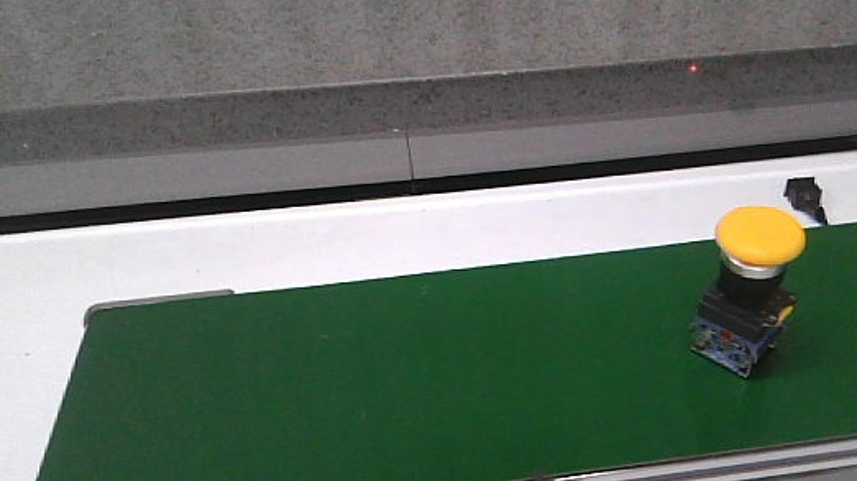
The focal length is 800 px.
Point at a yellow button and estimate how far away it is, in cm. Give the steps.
Pixel: (757, 235)
Edge pixels: (716, 237), (805, 237)
Size in the image = 805 − 716 = 89 px
Real size ≈ 3.6 cm
Depth = focal length × real size ÷ size in the image = 800 × 3.6 ÷ 89 = 32.4 cm
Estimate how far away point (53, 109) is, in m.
0.534
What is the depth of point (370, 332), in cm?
41.7
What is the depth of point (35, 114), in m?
0.534
